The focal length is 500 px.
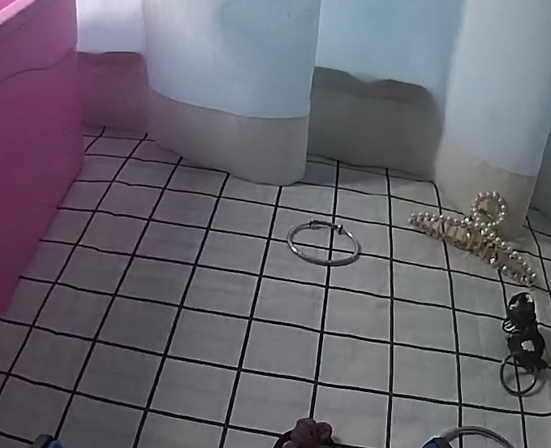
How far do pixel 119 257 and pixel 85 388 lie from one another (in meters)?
0.11

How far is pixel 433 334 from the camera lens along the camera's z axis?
32.3 centimetres

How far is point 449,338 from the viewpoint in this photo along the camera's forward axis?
0.32 meters

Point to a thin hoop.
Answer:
(322, 244)

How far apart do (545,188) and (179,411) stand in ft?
1.28

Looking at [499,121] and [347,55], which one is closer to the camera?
[499,121]

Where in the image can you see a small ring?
(524, 345)

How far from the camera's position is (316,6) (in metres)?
0.34

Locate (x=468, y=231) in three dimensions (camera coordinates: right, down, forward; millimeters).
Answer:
(155, 2, 380)

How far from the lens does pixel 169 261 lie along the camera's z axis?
352 millimetres

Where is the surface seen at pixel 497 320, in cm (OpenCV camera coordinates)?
(16.6, 6.6, 33.8)

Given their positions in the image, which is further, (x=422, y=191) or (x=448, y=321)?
(x=422, y=191)

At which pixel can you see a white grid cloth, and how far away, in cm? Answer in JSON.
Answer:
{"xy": [161, 381], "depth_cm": 27.9}

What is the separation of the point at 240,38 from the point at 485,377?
0.947 ft

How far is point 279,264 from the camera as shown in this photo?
0.36 m

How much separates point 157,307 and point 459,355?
8.15 inches

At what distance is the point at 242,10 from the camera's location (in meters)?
0.33

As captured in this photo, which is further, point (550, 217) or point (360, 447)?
point (550, 217)

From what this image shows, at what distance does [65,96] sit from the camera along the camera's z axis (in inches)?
13.95

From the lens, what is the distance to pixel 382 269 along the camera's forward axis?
14.41 inches
